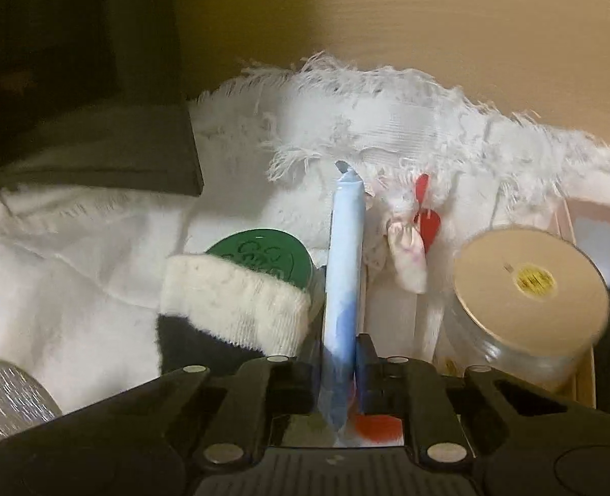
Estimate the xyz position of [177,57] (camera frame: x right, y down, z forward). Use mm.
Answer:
(-76, -111, 194)

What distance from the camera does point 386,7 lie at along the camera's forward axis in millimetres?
246

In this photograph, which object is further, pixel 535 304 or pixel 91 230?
pixel 91 230

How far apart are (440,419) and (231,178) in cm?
26.5

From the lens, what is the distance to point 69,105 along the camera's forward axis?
0.241m

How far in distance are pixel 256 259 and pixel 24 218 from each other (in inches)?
13.96

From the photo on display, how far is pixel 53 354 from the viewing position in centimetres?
25.0

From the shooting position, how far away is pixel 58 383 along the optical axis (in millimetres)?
231

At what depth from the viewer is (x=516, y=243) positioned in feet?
0.465

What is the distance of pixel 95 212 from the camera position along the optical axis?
341 millimetres

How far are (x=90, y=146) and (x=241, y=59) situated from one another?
146mm

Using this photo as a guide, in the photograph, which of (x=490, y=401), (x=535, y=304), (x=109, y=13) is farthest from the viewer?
(x=109, y=13)

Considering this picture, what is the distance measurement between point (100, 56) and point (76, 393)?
232 millimetres

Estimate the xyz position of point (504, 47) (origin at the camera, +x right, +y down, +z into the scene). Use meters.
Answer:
(0.148, -0.156, 0.233)

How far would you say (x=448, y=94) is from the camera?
0.241m

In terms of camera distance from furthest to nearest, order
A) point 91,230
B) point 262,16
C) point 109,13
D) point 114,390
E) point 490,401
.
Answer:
1. point 91,230
2. point 262,16
3. point 114,390
4. point 109,13
5. point 490,401

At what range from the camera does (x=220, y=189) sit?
0.995ft

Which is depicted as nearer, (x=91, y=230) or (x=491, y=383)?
(x=491, y=383)

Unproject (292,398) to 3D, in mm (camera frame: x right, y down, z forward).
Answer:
(-4, 37, 89)

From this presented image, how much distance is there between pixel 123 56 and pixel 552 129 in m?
0.308

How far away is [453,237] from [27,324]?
13.38 inches

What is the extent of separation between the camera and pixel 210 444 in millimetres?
59

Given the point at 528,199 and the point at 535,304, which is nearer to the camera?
the point at 535,304
